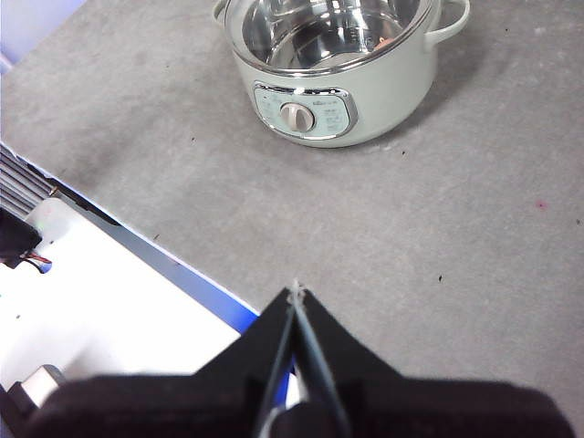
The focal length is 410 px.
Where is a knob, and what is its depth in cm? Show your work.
Position in the image: (297, 116)
Opposite edges: (280, 112), (313, 123)
Size in pixels = √((313 - 280)² + (123 - 112)²) = 35 px
Actual size ≈ 3.8 cm
Distance = focal length · actual size / size in pixels = 410 · 3.8 / 35 = 44.5 cm
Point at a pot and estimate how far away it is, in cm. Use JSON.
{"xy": [335, 70], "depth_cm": 40.4}
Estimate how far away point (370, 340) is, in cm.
40.3
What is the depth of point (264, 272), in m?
0.46
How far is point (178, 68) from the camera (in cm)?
67.0
